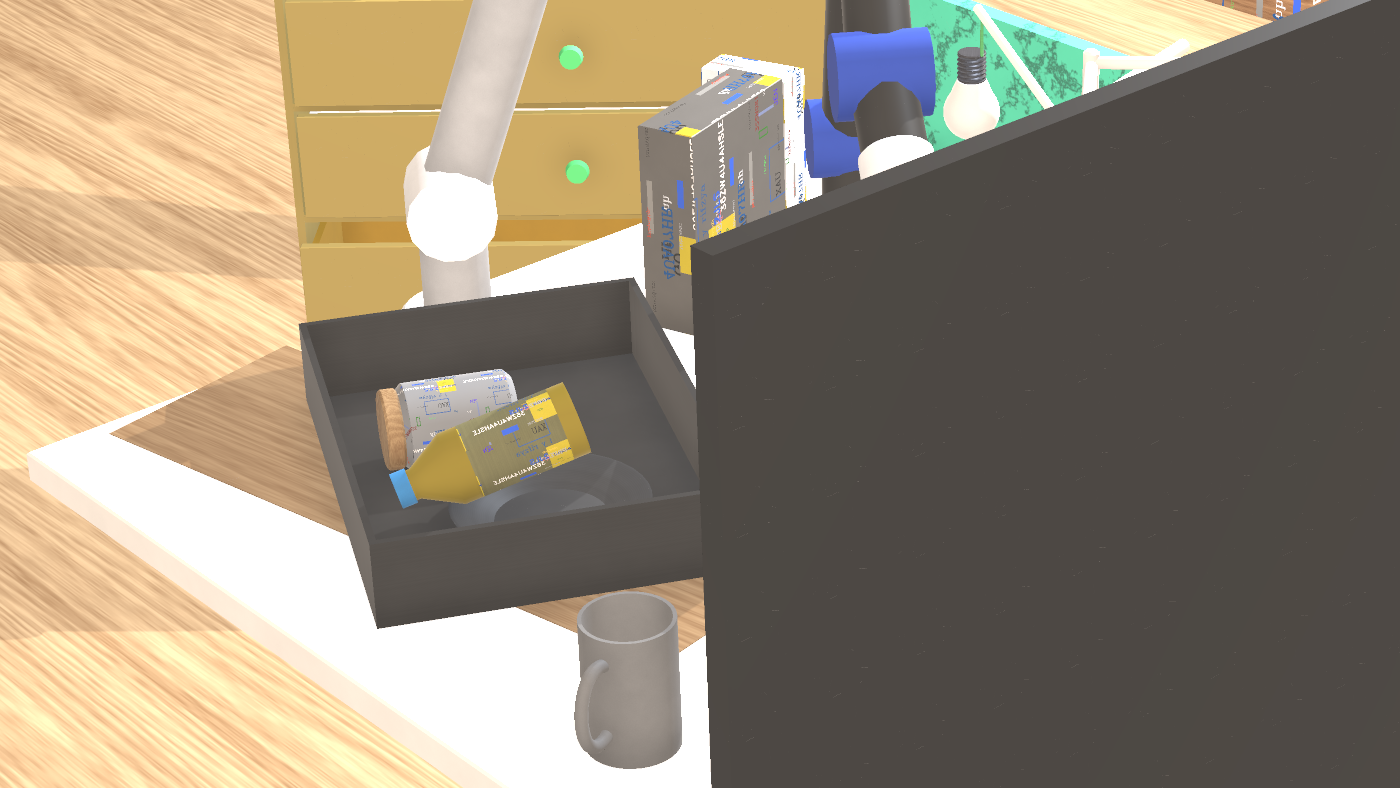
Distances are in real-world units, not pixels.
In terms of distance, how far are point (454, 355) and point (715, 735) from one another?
87.4cm

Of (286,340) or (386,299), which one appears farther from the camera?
(286,340)

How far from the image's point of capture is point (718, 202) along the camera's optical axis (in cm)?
282.3

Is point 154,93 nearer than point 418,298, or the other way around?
point 418,298

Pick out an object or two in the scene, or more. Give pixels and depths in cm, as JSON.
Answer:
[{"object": "mug", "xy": [628, 680], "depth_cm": 220.5}, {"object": "bulb", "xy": [971, 97], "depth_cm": 273.3}]

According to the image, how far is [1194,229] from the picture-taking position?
208.9 cm

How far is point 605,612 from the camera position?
225.3 cm

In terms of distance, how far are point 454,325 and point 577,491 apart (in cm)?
25.2

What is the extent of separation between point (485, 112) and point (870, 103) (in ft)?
1.474

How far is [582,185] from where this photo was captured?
142.47 inches

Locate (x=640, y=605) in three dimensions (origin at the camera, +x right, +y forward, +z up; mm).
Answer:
(-43, 2254, -152)

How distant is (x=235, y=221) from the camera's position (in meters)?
4.708

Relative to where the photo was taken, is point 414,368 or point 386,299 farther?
point 386,299

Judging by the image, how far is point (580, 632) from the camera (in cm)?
221.2

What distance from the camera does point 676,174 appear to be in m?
2.784

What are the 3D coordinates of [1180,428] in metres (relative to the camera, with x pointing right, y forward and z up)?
(0.330, 2.154, -0.024)

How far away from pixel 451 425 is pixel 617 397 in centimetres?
19.8

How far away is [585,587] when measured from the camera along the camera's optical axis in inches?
96.41
